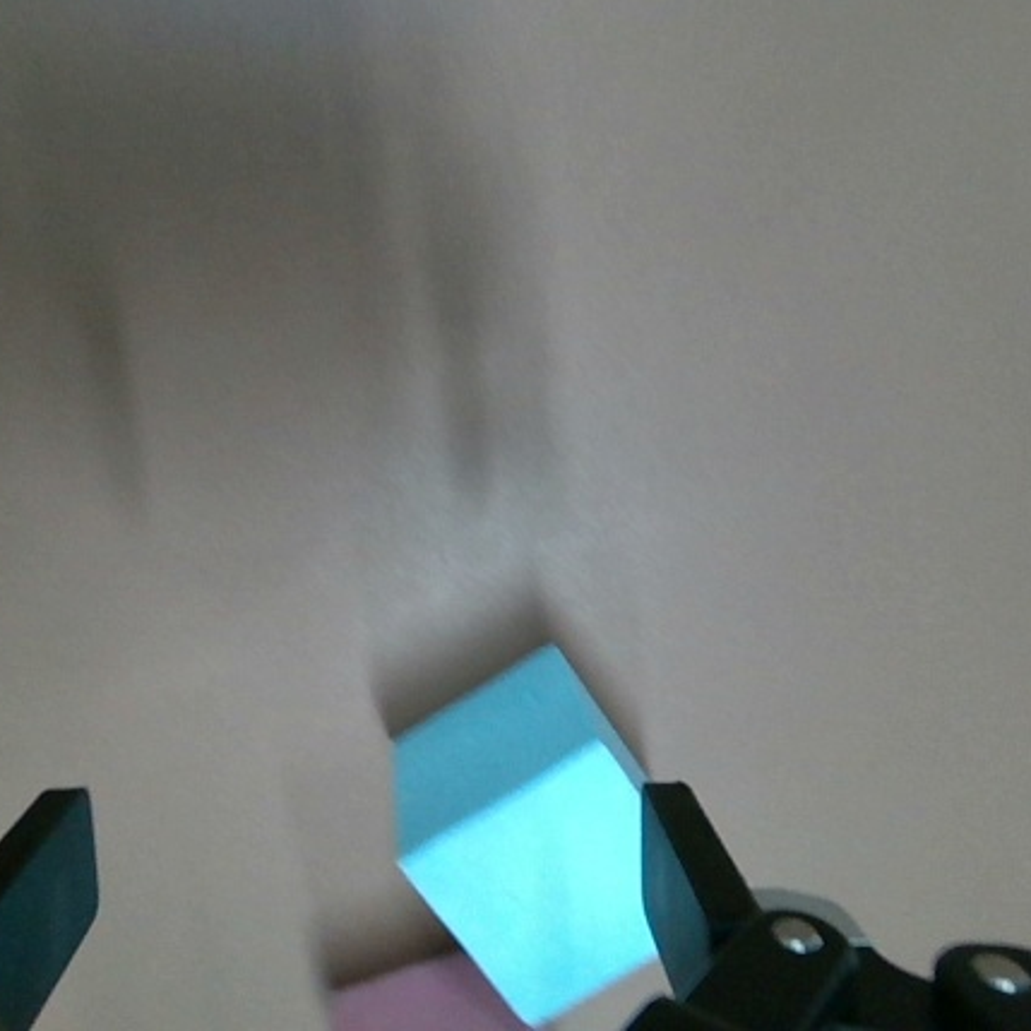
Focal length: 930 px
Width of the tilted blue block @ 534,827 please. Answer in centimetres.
approx. 6 cm
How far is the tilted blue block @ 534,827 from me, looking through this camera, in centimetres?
approx. 23 cm
